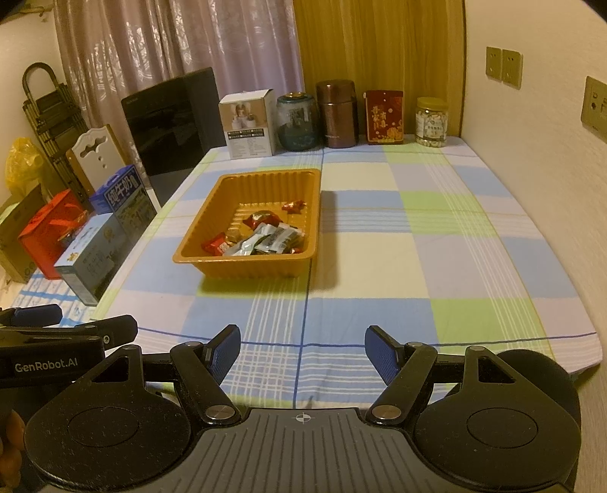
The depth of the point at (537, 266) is 36.8 centimetres.
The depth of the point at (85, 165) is 108.8 centimetres.
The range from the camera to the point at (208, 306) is 40.6 centimetres.
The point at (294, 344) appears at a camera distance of 34.7 centimetres.
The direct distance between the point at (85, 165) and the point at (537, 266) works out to 176.3 centimetres.
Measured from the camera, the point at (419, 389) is 6.5 centimetres away.
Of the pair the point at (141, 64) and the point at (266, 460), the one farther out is the point at (141, 64).
